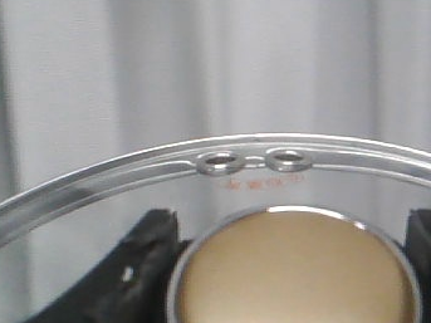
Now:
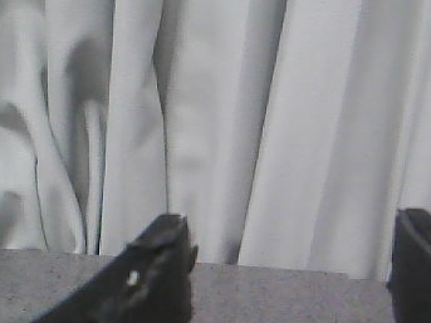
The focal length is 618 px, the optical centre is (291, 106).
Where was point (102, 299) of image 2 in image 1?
on the gripper
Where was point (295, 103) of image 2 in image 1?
[49, 129]
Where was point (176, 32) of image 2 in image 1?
out of view
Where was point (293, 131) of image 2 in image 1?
[55, 166]
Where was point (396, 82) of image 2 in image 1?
[189, 72]
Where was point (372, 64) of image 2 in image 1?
[149, 56]
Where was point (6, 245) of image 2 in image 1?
out of view
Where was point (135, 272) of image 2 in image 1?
on the gripper
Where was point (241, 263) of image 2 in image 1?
out of view
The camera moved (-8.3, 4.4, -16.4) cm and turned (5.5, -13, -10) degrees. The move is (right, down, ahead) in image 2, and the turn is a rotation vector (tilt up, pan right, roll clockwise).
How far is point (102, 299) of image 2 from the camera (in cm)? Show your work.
In image 1: it moves with the camera, so can't triangulate
Estimated depth ~ 7.9 cm
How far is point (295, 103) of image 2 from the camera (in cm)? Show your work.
In image 1: (49, 129)
Lens distortion: small
Without the rotation = (49, 129) rotated by (-5.5, 13, 10) degrees = (193, 157)
Shift in x = 193 - 295 = -102 px
Pixels from centre = 193 - 291 = -98 px
Depth = (focal length * move right - pixels from centre * move ahead) / shift = (618 * (-8.3) - (-98) * (-16.4)) / (-102) = (-5129.4 - 1607.2) / (-102) = -6736.6 / (-102) = 66.0 cm
